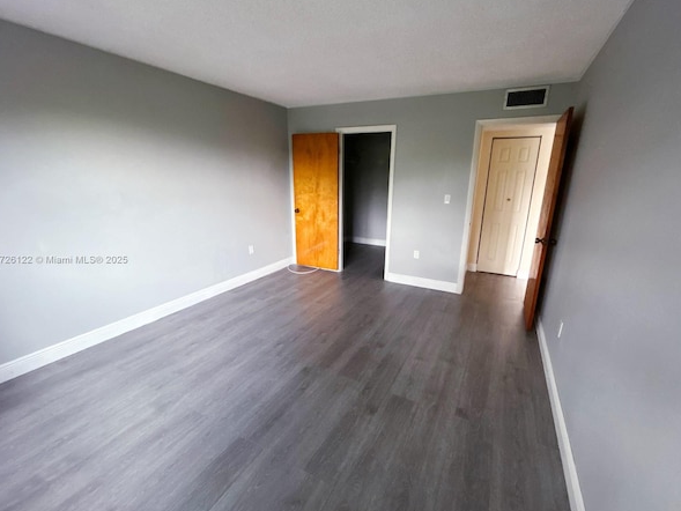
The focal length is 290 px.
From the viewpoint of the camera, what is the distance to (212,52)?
2428 millimetres

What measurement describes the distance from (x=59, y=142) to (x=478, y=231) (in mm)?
4895

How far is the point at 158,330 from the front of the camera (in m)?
2.90

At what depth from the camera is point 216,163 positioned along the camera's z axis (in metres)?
3.48

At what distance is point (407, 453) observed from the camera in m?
1.60

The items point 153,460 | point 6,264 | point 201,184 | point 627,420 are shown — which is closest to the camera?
point 627,420

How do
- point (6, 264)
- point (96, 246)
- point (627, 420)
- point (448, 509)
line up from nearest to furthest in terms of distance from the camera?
point (627, 420) < point (448, 509) < point (6, 264) < point (96, 246)

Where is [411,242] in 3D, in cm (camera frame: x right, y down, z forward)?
(98, -18, 402)

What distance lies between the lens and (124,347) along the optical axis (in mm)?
2612

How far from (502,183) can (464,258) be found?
146cm

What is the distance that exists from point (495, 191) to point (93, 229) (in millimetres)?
4791

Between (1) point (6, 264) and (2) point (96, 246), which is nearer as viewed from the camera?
(1) point (6, 264)

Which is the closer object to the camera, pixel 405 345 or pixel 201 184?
pixel 405 345

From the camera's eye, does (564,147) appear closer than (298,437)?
No

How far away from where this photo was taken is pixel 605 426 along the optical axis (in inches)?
45.9

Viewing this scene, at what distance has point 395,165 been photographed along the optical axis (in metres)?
3.87

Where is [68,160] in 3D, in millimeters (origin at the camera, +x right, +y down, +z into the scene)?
(-2084, -731, 2341)

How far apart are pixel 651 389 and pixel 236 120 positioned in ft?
13.4

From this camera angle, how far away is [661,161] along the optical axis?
105cm

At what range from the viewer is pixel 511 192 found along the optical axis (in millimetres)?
4221

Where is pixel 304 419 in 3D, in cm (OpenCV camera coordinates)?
(-22, 103, 184)

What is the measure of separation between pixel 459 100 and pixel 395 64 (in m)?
1.20

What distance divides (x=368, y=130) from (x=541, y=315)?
9.91ft
